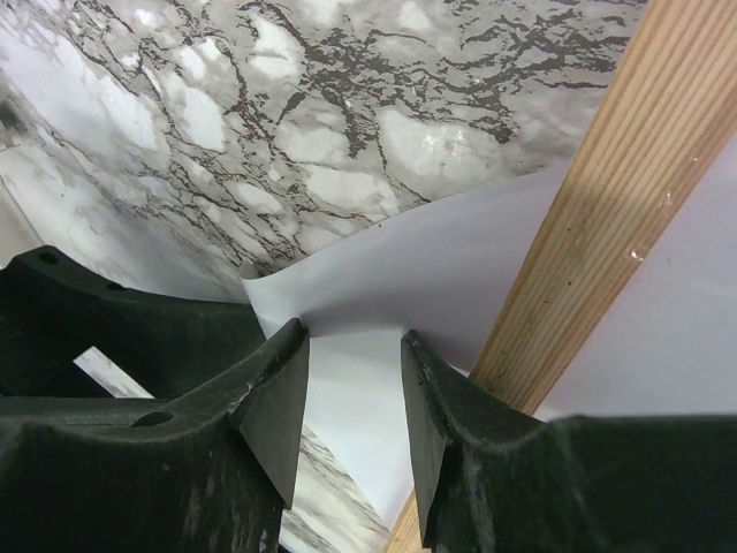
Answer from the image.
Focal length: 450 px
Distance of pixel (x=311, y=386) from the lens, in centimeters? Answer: 20.1
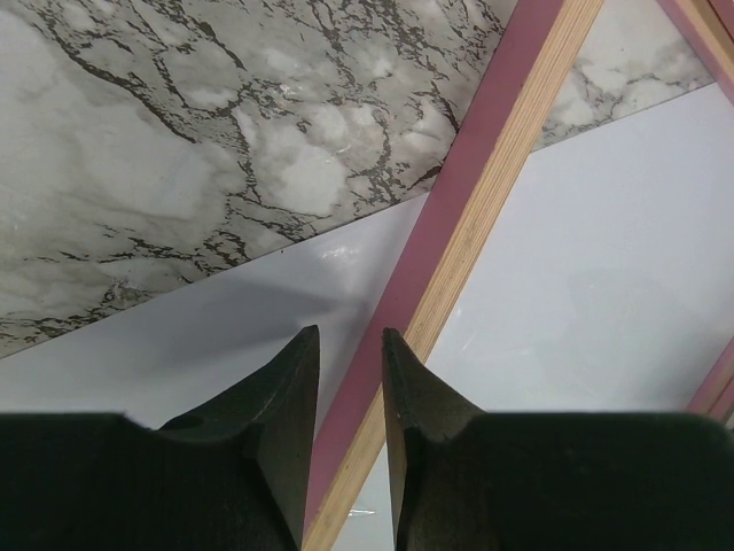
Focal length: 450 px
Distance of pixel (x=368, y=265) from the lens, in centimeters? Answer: 15.9
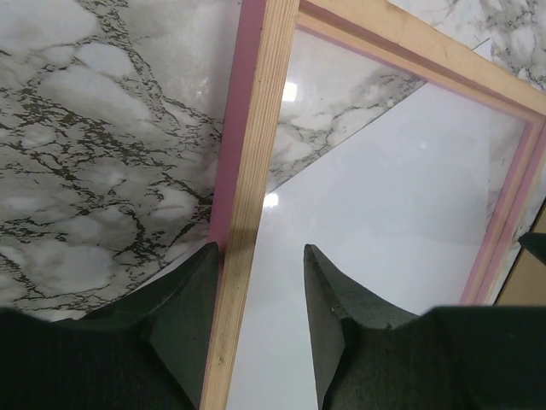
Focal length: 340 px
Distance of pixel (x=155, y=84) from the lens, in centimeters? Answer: 12.8
